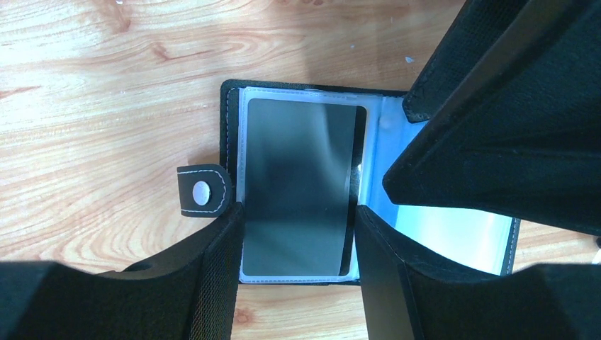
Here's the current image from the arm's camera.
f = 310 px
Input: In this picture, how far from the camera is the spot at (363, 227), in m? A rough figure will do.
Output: 0.13 meters.
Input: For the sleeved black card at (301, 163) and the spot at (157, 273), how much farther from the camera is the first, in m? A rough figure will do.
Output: 0.08 meters.
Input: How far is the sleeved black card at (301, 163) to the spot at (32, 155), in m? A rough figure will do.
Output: 0.13 meters.
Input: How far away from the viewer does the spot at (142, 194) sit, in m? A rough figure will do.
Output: 0.15 meters.
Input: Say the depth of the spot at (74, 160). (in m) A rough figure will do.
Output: 0.15 meters.
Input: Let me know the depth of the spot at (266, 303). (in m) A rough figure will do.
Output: 0.17 meters.
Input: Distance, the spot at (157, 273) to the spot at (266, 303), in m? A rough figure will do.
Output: 0.11 meters.
